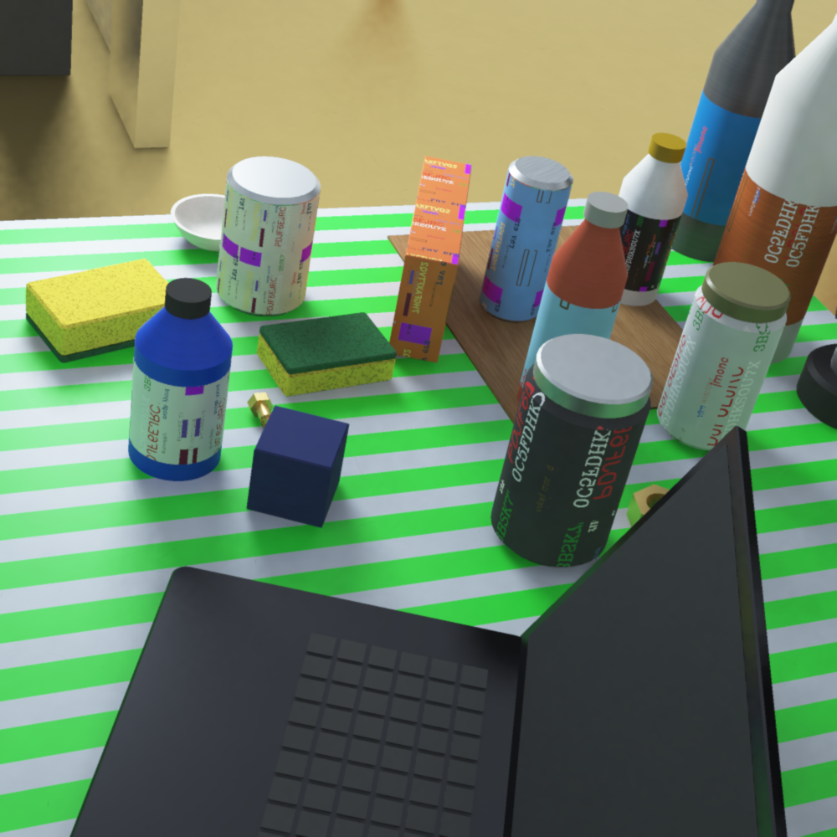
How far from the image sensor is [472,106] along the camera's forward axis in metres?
3.143

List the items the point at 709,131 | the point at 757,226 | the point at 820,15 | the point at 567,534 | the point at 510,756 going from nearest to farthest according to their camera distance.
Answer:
the point at 510,756 → the point at 567,534 → the point at 757,226 → the point at 709,131 → the point at 820,15

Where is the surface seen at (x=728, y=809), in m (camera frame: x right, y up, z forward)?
(0.133, -0.167, 0.630)

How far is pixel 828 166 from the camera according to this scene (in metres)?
1.154

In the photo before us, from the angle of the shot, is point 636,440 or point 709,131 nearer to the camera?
point 636,440

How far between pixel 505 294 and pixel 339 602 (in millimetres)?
390

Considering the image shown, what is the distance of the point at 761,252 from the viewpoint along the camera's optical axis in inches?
47.53

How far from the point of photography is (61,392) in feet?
3.523

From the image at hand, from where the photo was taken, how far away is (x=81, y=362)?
110.7 cm

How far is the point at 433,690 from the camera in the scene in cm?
88.4

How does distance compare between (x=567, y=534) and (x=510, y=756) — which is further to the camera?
(x=567, y=534)

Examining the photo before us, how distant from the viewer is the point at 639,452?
113.5 centimetres

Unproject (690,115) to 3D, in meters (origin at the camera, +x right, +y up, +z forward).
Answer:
(0.610, 0.680, 3.302)

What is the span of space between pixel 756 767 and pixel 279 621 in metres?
0.363

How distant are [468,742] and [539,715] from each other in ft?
0.147

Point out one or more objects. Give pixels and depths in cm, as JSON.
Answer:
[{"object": "bottle", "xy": [652, 217], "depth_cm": 125.2}, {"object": "jar", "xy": [571, 449], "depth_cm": 94.5}]

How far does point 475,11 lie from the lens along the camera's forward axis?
3589 millimetres

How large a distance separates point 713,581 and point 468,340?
50.1cm
